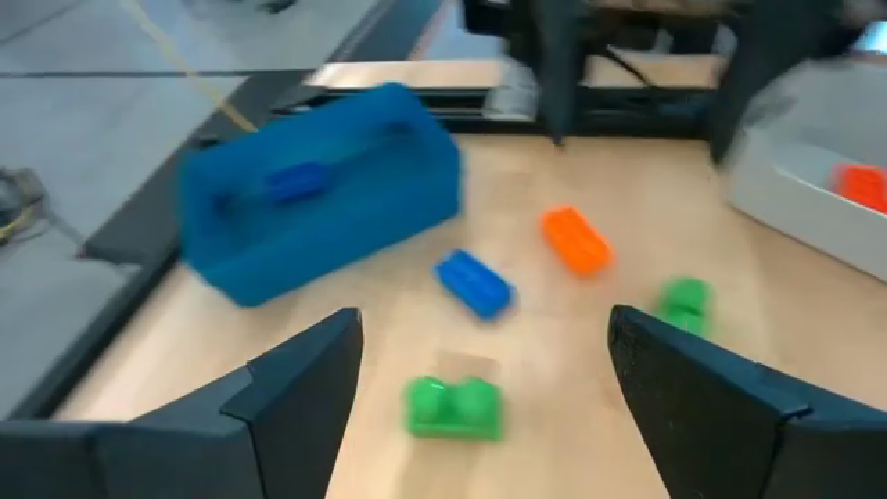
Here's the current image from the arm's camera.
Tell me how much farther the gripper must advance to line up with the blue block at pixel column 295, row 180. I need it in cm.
About 38.3 cm.

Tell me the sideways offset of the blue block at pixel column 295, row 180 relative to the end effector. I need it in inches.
Left by 6.9 in.

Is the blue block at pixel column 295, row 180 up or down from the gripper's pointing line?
Down.

